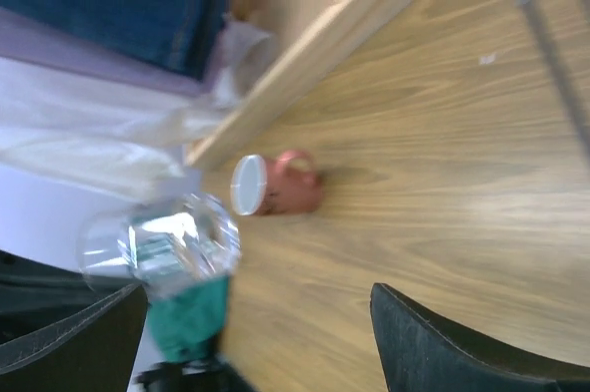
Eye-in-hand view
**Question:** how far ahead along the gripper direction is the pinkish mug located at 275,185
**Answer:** About 23.5 cm.

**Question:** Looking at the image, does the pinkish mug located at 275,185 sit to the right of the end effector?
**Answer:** Yep.

